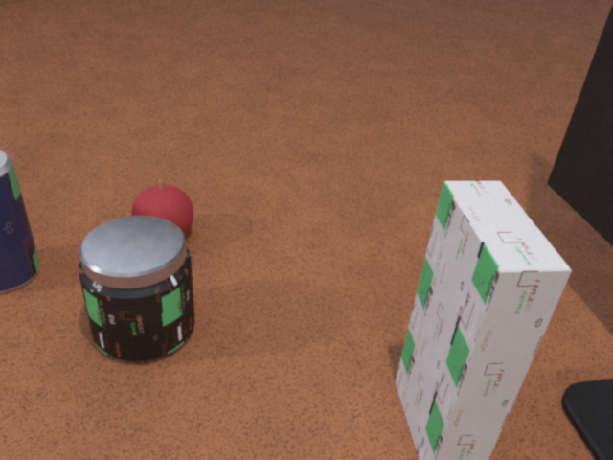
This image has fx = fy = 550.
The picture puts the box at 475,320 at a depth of 12.1 in.
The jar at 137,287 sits 16.4 in from the camera.
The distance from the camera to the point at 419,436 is 15.9 in.
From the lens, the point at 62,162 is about 28.5 in away.
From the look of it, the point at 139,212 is 22.2 in from the camera.
